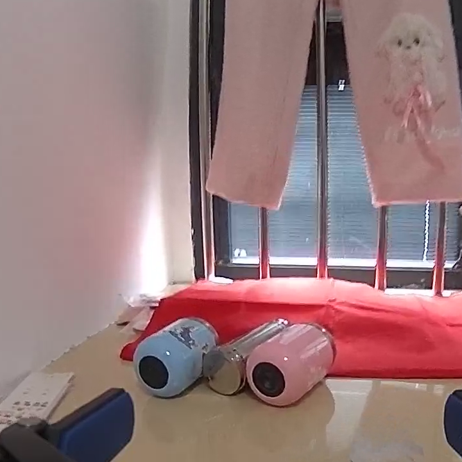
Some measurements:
how wide would u say the pink bottle is
[metres] Tell me briefly. -> Roughly 0.078 m.
If I drew a straight line from the pink bottle at (290, 362) to the red cloth at (387, 337), how long would it be? [metres] Tell me briefly. -> It comes to 0.267 m.
Between the red cloth and the pink bottle, which is nearer the lens? Tell me briefly. -> The closer one is the pink bottle.
